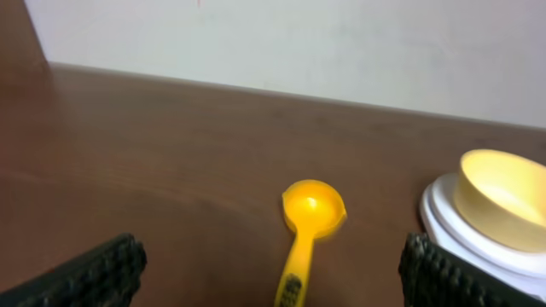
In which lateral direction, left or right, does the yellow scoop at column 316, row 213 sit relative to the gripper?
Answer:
right
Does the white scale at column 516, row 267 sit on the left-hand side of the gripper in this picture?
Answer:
no
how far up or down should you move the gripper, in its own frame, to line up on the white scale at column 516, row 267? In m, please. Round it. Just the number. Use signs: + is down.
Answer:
0.13
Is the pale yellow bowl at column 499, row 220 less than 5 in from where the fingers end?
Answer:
no
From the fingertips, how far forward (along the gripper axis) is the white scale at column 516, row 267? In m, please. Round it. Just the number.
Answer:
0.11
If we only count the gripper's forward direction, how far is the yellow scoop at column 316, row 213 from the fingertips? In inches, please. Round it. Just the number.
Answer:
7
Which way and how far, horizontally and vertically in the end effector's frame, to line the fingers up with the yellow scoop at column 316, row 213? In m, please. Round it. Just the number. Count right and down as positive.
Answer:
[0.05, 0.12]
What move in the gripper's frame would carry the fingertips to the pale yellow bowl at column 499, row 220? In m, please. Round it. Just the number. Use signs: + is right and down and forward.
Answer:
[0.21, 0.09, 0.13]
